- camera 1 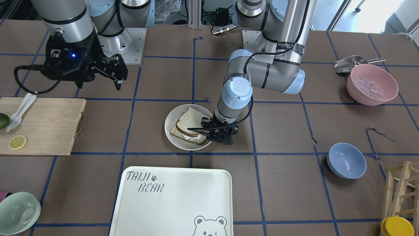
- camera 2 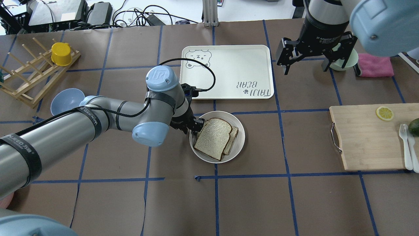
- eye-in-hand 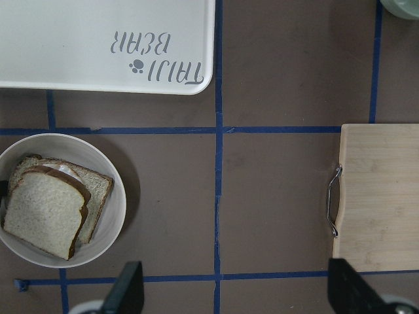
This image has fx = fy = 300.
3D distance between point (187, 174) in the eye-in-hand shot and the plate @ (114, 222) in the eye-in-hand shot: 13.0 cm
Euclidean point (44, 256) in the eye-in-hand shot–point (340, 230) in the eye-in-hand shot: 45.9 cm
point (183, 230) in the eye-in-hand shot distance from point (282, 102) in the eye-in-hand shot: 25.0 cm
